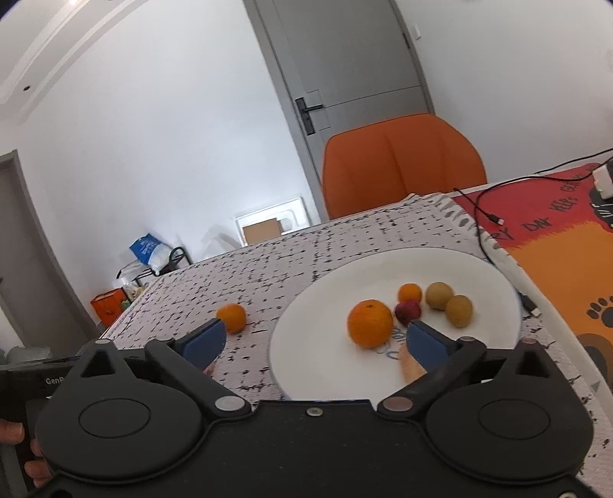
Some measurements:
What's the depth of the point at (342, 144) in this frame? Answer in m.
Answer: Estimated at 0.755 meters.
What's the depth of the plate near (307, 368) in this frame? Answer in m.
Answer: Estimated at 0.216 meters.
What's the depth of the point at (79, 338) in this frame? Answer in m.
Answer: Estimated at 1.937 meters.
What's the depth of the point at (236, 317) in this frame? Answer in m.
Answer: Estimated at 0.315 meters.
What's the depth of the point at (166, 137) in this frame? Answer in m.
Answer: Estimated at 1.605 meters.
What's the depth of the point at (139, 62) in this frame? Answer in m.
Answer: Estimated at 1.354 meters.
